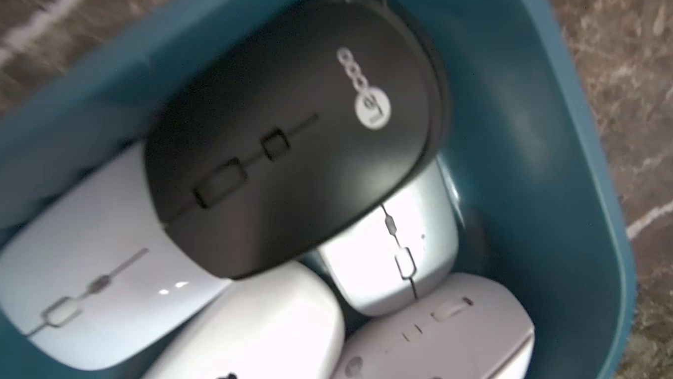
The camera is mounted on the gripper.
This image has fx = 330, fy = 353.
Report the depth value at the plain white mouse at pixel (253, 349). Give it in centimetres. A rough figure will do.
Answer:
Around 12 cm
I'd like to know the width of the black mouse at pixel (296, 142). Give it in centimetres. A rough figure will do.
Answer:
Around 6 cm
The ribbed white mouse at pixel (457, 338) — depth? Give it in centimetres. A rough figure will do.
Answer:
Around 13 cm
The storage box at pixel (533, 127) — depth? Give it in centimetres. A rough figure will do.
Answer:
Around 10 cm
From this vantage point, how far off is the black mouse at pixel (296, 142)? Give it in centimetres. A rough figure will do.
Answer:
Around 9 cm
